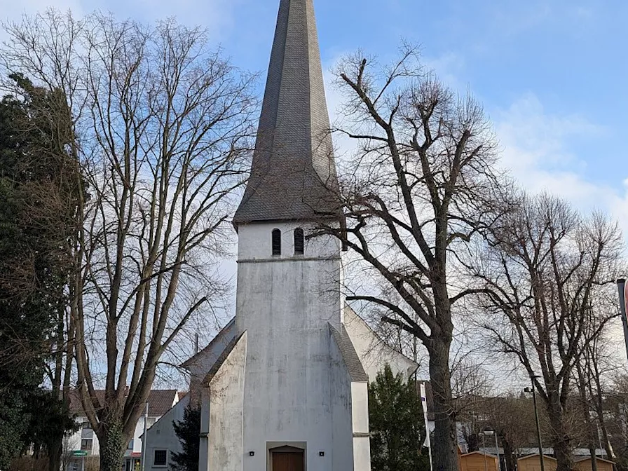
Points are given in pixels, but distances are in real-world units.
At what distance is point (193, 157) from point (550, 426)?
1401 cm

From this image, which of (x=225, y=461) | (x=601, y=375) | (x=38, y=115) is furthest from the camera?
(x=601, y=375)

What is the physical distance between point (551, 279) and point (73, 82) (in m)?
15.7

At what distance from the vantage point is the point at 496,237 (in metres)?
15.4

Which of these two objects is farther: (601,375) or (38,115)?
(601,375)

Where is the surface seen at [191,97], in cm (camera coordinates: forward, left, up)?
(1943, 349, 393)

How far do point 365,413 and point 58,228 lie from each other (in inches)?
456

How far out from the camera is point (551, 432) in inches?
863

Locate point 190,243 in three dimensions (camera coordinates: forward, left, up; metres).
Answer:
(19.35, 3.50, -0.23)

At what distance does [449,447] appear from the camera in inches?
577

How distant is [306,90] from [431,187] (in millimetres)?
13735

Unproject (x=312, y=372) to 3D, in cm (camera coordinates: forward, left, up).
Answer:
(2403, 4, -478)

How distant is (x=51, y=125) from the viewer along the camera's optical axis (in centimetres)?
1822

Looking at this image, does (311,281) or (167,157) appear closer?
(167,157)

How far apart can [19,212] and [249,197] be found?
30.8ft

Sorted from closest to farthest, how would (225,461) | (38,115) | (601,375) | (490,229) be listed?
(490,229)
(38,115)
(225,461)
(601,375)

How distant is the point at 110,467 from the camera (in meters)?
16.9

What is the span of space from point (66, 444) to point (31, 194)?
98.5ft

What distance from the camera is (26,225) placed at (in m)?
18.7

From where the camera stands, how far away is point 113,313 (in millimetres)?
17234

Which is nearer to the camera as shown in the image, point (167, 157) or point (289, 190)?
point (167, 157)

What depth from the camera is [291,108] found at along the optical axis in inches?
1095

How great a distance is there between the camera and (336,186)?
16055 millimetres
